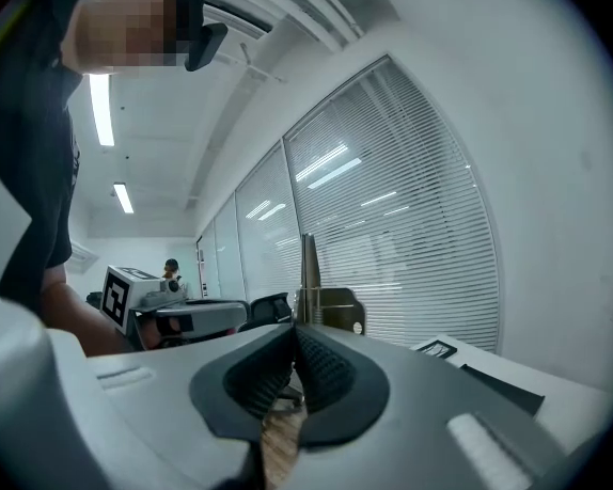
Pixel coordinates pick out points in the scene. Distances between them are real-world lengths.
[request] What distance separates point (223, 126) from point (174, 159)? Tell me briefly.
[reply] Going straight from point (223, 126) to point (174, 159) covers 1.25 m.
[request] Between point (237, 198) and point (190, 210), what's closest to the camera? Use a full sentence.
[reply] Point (237, 198) and point (190, 210) differ in depth, and the closer of them is point (237, 198).
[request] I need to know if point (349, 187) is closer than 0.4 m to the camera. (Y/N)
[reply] N.
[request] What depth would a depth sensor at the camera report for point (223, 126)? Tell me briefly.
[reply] Looking through the camera, point (223, 126) is about 2.09 m away.
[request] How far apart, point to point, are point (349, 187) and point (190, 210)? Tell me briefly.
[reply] As the crow flies, point (349, 187) to point (190, 210) is 4.77 m.
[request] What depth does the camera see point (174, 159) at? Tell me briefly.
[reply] Point (174, 159) has a depth from the camera of 2.31 m.
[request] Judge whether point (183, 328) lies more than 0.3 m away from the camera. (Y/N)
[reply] N.
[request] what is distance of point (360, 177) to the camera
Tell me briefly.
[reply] Point (360, 177) appears at a camera distance of 0.90 m.
